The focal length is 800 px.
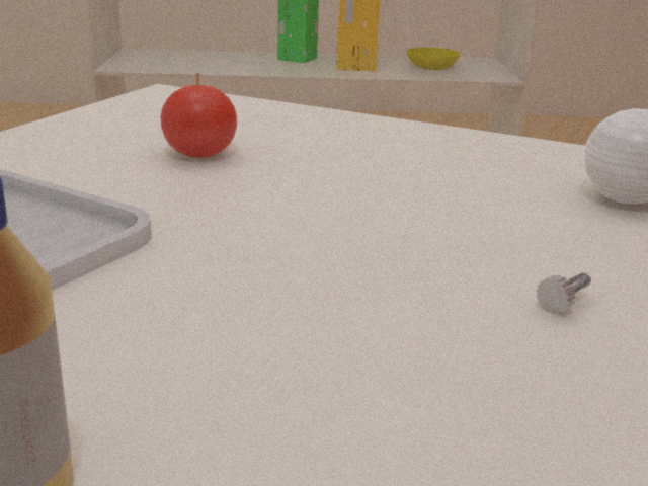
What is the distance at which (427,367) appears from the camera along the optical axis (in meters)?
0.36

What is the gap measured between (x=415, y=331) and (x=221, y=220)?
17.8 cm

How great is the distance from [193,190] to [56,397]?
32.0 cm

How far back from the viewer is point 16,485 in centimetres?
25.3

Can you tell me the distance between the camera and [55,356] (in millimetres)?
258

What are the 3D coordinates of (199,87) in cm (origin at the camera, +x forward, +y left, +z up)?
(62.1, 9.7, 12.1)

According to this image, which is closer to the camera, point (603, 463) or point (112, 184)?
point (603, 463)

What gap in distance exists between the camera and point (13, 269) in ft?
0.78

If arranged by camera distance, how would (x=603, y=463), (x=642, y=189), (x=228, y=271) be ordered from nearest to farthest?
(x=603, y=463)
(x=228, y=271)
(x=642, y=189)

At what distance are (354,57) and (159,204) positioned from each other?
47.09 inches

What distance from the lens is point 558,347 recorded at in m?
0.38

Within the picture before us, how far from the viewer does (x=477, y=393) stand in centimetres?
34.5

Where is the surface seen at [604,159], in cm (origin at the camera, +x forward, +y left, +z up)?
(54.4, -19.2, 5.7)

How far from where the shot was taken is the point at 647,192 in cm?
54.3

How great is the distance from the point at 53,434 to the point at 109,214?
10.37 inches

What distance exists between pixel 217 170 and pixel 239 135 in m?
0.10

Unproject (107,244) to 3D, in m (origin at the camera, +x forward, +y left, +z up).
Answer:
(0.449, 0.122, -0.001)

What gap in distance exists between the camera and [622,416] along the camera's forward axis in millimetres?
332

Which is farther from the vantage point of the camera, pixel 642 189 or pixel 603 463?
pixel 642 189

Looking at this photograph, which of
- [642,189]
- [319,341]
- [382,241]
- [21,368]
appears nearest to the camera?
[21,368]

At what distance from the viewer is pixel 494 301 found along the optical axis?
425 mm

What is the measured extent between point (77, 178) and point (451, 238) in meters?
0.28
